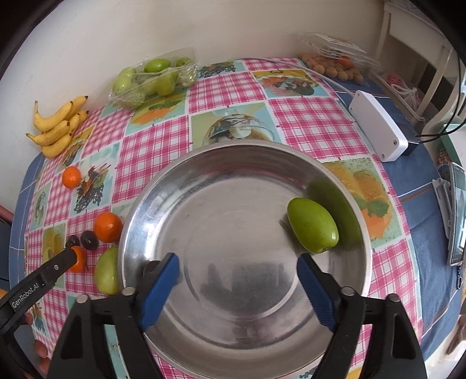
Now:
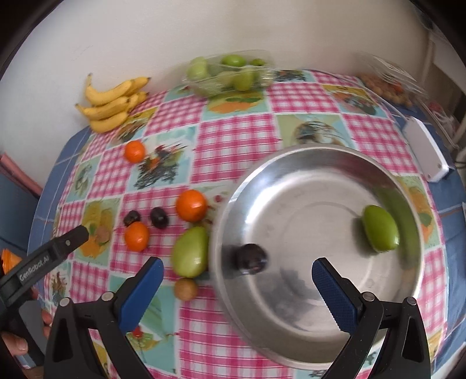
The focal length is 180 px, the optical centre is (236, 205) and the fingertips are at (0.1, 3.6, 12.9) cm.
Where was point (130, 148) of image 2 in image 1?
[66, 175]
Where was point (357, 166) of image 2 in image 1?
[273, 159]
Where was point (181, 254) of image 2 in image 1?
[100, 274]
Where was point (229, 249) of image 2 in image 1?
[136, 267]
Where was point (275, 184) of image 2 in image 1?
[179, 194]
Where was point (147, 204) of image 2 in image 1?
[83, 227]
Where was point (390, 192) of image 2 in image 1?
[319, 183]
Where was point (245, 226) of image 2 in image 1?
[149, 243]
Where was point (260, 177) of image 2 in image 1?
[160, 190]
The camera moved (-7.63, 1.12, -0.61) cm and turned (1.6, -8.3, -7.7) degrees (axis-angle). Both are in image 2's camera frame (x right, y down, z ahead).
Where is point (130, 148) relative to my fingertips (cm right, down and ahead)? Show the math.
Match in image 1: (66, 175)
Lens distortion: too large to triangulate
Depth by eye ≈ 24.7 cm
Right of the camera ≈ -17.4 cm
Down from the camera ≈ -9.3 cm
From the fingertips = (right, down, depth) − fingertips = (-17.4, -9.3, 24.7) − (0.1, 3.6, 12.9) = (-17.5, -12.9, 11.8) cm
Between the fingers? no
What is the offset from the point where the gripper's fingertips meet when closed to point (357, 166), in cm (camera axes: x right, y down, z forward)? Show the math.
Match in image 1: (273, 159)
Lens distortion: too large to triangulate
Depth by eye ≈ 17.6 cm
Right of the camera ≈ 14.5 cm
Down from the camera ≈ -4.7 cm
From the fingertips = (right, down, depth) − fingertips = (14.5, -4.7, 17.6) − (0.1, 3.6, 12.9) = (14.4, -8.3, 4.7) cm
Between the fingers? no
